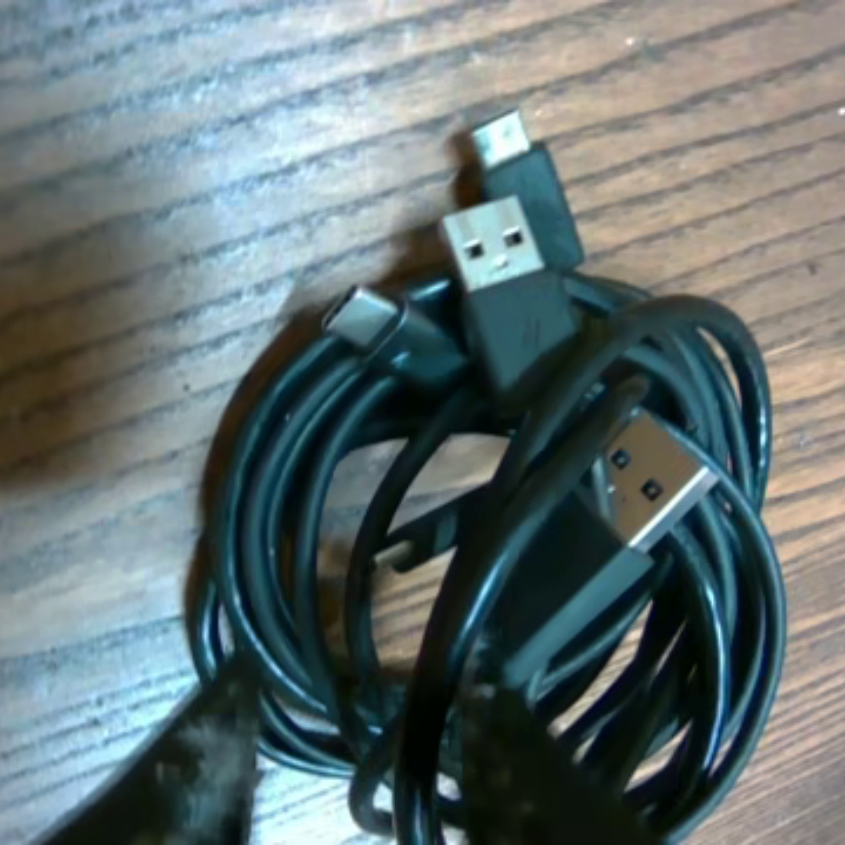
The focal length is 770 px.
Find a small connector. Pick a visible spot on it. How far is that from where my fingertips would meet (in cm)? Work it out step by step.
Where the fingertips would meet: pixel (363, 694), depth ≈ 9.5 cm
Small connector: pixel (381, 325), depth ≈ 11.6 cm
Forward = object depth - fingertip depth = 11.6 - 9.5 = 2.1 cm
Right of the fingertips ≈ 0.3 cm
Down from the fingertips ≈ -4.9 cm
Total distance = sqrt(forward^2 + right^2 + down^2) = sqrt(2.1^2 + 0.3^2 + (-4.9)^2) = 5.3 cm
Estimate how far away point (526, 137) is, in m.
0.127
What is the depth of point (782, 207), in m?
0.153
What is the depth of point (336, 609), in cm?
13.6
